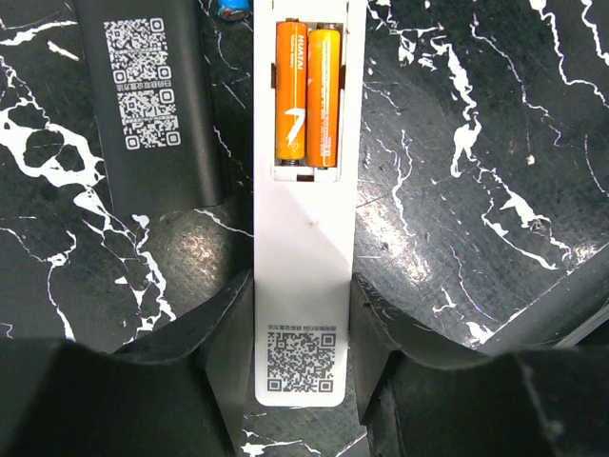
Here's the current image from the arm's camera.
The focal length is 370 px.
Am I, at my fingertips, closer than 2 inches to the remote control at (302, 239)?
yep
